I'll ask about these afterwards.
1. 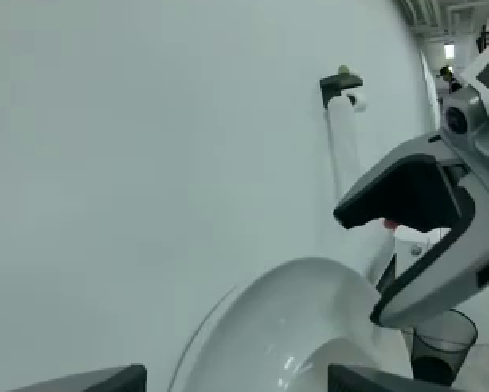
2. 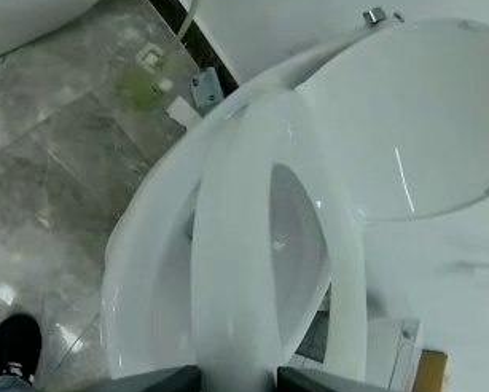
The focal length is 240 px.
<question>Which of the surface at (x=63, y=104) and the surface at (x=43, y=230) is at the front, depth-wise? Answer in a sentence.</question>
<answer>The surface at (x=43, y=230) is the nearer one.</answer>
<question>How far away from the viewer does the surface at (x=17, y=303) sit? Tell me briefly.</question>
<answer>350 mm or so.</answer>
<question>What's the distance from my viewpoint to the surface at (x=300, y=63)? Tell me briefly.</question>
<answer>About 397 mm from the camera.</answer>
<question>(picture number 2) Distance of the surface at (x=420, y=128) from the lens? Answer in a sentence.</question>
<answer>It's roughly 368 mm from the lens.</answer>
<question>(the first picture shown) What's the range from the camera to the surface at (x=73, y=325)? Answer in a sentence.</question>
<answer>The surface at (x=73, y=325) sits about 255 mm away.</answer>
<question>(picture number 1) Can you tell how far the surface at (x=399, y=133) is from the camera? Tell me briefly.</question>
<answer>Roughly 1516 mm.</answer>
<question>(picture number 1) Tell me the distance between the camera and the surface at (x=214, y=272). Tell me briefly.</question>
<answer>Close to 437 mm.</answer>
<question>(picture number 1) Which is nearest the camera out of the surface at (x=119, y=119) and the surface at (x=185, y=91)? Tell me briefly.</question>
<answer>The surface at (x=119, y=119), I think.</answer>
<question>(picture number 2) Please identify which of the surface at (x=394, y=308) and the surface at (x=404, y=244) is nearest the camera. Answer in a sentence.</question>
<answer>It looks like the surface at (x=404, y=244) is nearer.</answer>
